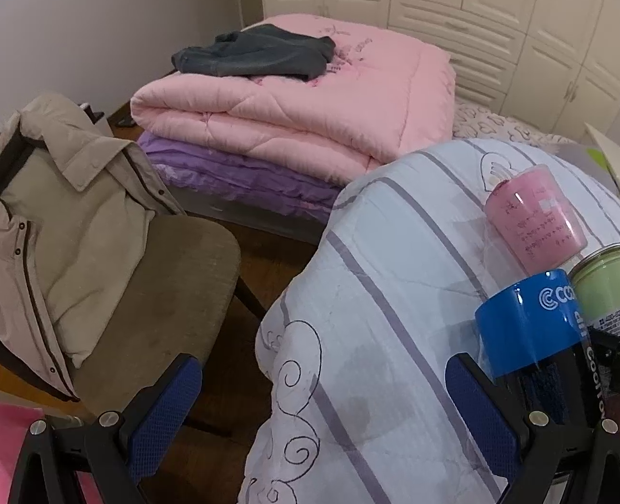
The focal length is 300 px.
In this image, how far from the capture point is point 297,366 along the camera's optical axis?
0.160 metres

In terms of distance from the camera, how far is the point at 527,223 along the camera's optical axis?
158 mm

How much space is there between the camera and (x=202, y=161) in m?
0.811

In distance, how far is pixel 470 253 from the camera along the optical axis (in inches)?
7.50

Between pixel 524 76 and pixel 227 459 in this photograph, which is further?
pixel 524 76

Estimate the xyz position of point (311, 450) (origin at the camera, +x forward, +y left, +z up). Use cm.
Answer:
(12.8, 0.0, -10.2)

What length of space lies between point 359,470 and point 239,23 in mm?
3747

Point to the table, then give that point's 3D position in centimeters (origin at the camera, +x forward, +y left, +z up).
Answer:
(376,290), at (17.9, -4.1, -2.4)

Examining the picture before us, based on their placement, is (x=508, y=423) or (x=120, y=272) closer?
(x=508, y=423)

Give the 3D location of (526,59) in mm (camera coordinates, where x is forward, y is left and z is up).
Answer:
(1065, -1199, 1130)

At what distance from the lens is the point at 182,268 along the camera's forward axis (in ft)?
1.746

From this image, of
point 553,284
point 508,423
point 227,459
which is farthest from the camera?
point 227,459

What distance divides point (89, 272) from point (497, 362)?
62.4cm

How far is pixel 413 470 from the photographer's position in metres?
0.116

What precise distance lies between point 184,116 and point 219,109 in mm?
138

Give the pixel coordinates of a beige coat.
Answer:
[40, 252]

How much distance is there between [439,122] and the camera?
0.693 meters

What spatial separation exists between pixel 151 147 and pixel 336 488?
1.027 m

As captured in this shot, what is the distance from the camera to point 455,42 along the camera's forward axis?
121.4 centimetres
